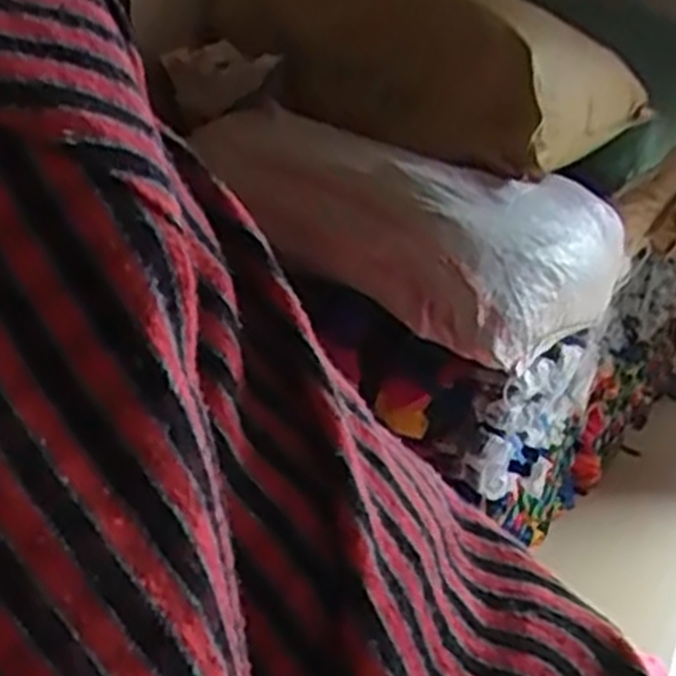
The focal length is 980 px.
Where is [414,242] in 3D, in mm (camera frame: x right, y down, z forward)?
(89, -110, 1147)

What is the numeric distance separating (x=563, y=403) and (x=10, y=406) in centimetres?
129.1

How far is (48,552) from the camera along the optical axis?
5.56 inches

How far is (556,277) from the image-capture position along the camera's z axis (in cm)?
117.3

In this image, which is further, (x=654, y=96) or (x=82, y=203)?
(x=654, y=96)

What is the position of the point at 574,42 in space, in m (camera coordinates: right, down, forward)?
(0.310, -0.387, 1.321)

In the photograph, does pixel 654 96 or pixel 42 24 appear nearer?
pixel 42 24

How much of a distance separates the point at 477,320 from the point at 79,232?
37.04 inches

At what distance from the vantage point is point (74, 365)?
155 mm

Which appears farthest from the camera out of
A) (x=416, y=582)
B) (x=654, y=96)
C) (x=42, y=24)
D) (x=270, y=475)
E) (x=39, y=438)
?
(x=654, y=96)

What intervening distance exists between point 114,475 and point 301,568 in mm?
68

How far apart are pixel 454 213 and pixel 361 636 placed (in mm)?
984

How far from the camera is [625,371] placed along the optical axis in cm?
173.9

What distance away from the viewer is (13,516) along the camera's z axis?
0.462ft

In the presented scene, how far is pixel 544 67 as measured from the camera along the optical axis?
3.964 feet

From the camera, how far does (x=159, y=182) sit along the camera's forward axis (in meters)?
0.167

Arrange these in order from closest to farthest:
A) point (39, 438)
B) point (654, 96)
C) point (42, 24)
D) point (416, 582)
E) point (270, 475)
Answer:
1. point (39, 438)
2. point (42, 24)
3. point (270, 475)
4. point (416, 582)
5. point (654, 96)

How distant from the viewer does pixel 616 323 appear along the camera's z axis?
1648 mm

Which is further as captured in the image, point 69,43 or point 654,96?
point 654,96

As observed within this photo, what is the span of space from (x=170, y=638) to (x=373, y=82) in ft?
4.312

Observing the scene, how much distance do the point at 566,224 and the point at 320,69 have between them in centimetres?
45.5

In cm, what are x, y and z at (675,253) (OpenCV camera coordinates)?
(58.1, -14.5, 171.6)

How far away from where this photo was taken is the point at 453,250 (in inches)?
43.76
